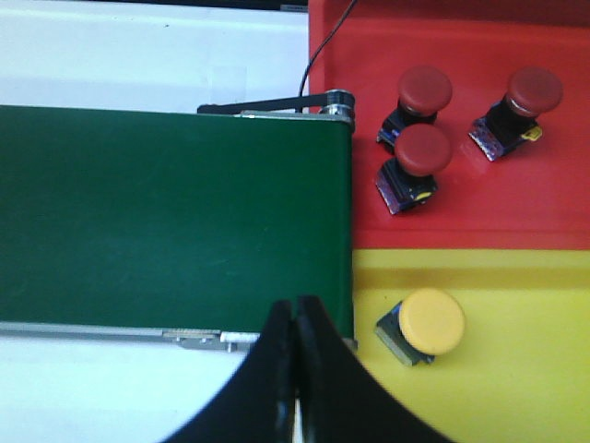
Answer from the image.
1. Say whether the red tray seen at (479, 212) sits closer to the lens than the yellow tray seen at (516, 388) does. Yes or no?
No
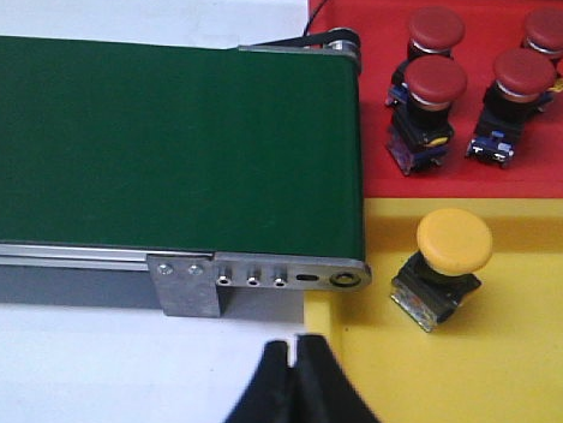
2. Say whether the yellow tray seen at (510, 393) sits closer to the lens than the point at (25, 28) does. Yes or no?
Yes
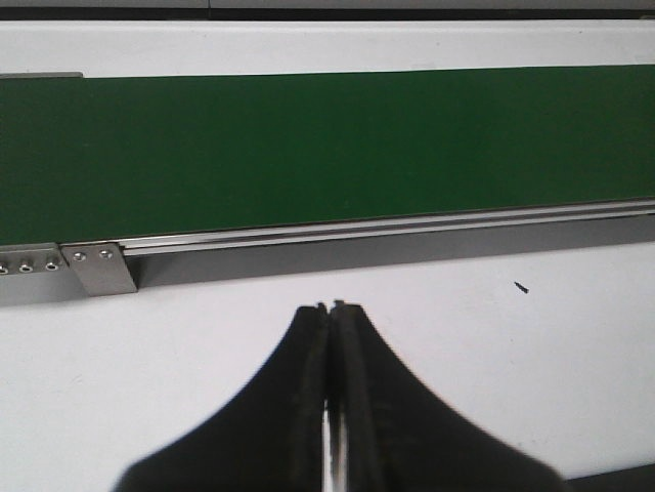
3. Say whether the point at (504, 39) sits closer to the lens than the white table seen at (512, 349) does. Yes or no?
No
